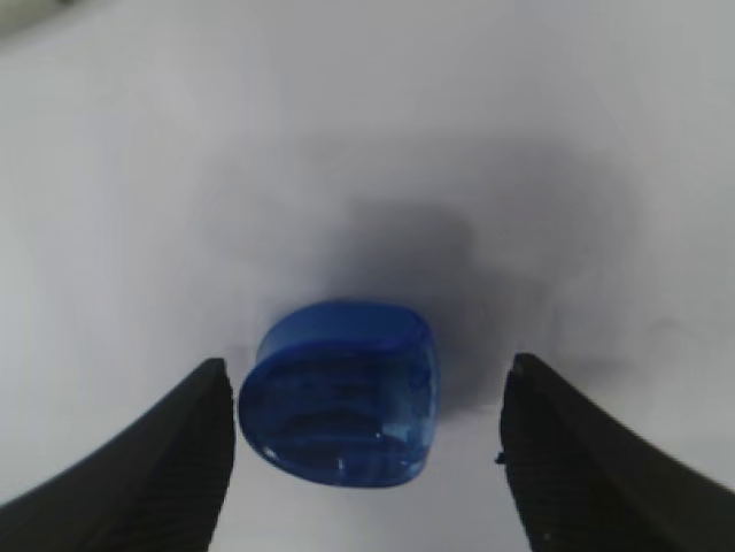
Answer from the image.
Q1. Under 4.4 centimeters from the camera, the surface at (581, 451)?
[1] No [2] Yes
A1. 1

Q2. From the camera, how far is the surface at (583, 102)?
[1] 5.3 centimeters [2] 44.1 centimeters [3] 10.8 centimeters [4] 21.8 centimeters
A2. 3

Q3. What's the range from the camera to the surface at (494, 211)?
[1] 11.7 centimeters [2] 24.1 centimeters
A3. 1

Q4. Which sits in front relative to the camera, the surface at (606, 458) or the surface at (569, 304)?
[1] the surface at (569, 304) [2] the surface at (606, 458)
A4. 2

